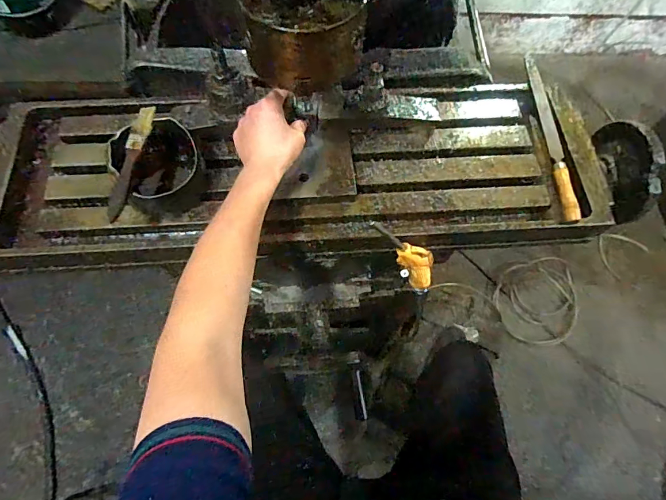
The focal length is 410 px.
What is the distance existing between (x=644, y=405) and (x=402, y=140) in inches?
51.33

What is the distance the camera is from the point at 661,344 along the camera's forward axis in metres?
1.501

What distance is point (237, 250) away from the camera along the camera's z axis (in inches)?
14.11

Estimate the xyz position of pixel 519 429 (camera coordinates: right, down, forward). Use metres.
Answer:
(0.573, 0.551, 1.274)

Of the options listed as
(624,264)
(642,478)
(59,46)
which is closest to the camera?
(59,46)

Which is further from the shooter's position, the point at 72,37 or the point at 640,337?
the point at 640,337

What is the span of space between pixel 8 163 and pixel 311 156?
0.403 metres

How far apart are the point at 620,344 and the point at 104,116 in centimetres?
180.4

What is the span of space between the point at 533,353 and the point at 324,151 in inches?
44.70

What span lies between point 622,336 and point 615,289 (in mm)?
180

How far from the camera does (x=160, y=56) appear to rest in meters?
0.591

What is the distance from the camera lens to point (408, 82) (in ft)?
1.979

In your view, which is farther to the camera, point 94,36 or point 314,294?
point 94,36

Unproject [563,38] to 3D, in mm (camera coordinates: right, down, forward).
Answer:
(1027, -946, 1854)

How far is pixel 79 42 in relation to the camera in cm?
113.5

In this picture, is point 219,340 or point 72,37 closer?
point 219,340

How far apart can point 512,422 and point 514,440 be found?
51 millimetres

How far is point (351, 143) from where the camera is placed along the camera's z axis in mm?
561

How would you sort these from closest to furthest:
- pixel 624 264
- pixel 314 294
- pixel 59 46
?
pixel 314 294
pixel 59 46
pixel 624 264

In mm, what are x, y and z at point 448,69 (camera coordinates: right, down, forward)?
(169, -265, 607)

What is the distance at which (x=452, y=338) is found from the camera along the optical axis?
1.126m

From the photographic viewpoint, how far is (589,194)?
55.5 cm

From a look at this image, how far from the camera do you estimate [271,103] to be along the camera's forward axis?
0.462 meters
